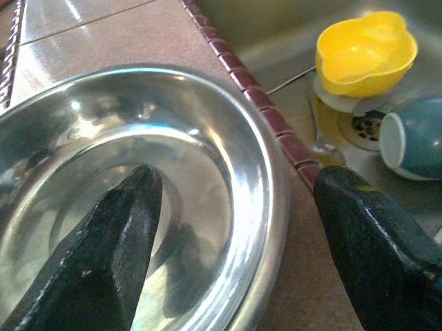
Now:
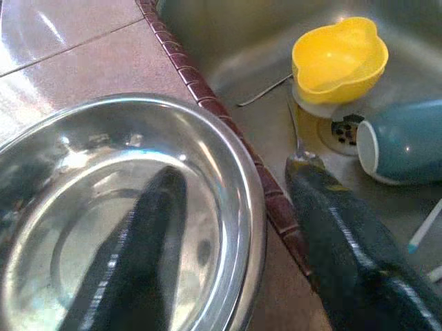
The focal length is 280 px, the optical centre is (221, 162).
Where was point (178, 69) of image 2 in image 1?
[209, 42]
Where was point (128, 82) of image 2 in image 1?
[157, 52]
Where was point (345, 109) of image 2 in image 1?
[367, 105]
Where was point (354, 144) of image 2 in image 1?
[375, 139]
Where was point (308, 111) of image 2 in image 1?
[328, 104]
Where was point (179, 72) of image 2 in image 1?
[211, 44]
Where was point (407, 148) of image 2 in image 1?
[436, 143]
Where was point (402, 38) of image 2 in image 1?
[429, 36]
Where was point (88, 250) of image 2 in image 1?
hidden
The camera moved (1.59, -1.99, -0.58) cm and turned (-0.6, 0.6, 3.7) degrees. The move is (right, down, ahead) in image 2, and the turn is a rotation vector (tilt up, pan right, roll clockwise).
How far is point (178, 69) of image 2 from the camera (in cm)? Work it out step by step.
Same point in image 1: (209, 42)
Lens distortion: small
With the camera's turn undone = (209, 42) rotated by (0.6, -0.6, -3.7) degrees = (198, 40)
Parallax in y = 40 - 69 = -29 px
Pixels from centre = 40 - 162 = -122 px
Depth = (focal length × move down - pixels from centre × move ahead) / parallax = (280 × (-1.99) - (-122) × (-0.58)) / (-29) = (-557.2 - 70.76) / (-29) = -627.96 / (-29) = 21.7 cm
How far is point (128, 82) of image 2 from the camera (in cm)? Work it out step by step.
Same point in image 1: (157, 52)
Lens distortion: small
With the camera's turn undone = (157, 52) rotated by (0.6, -0.6, -3.7) degrees = (147, 53)
Parallax in y = 53 - 82 = -29 px
Pixels from centre = 53 - 162 = -109 px
Depth = (focal length × move down - pixels from centre × move ahead) / parallax = (280 × (-1.99) - (-109) × (-0.58)) / (-29) = (-557.2 - 63.22) / (-29) = -620.42 / (-29) = 21.4 cm
